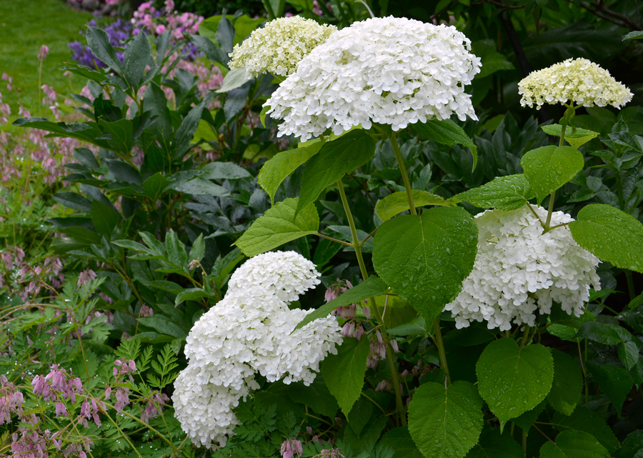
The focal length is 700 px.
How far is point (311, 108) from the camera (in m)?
0.75
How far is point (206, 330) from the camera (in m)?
0.92
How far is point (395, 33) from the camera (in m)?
0.76
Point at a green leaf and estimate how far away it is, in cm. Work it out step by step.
Pixel: (427, 256)
Edge pixels: (396, 293), (464, 210)
Size in pixels = sqrt((464 - 396)^2 + (293 - 210)^2) = 107 px
Real size: about 11.7 cm
Distance from the camera = focal length * real size / size in pixels = 700 * 11.7 / 107 = 76.5 cm
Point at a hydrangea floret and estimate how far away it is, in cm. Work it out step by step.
Pixel: (378, 79)
Edge pixels: (264, 105), (479, 58)
Size in pixels = sqrt((479 - 264)^2 + (105 - 58)^2) = 220 px
Real size: about 23.6 cm
Distance from the camera = focal length * real size / size in pixels = 700 * 23.6 / 220 = 75.1 cm
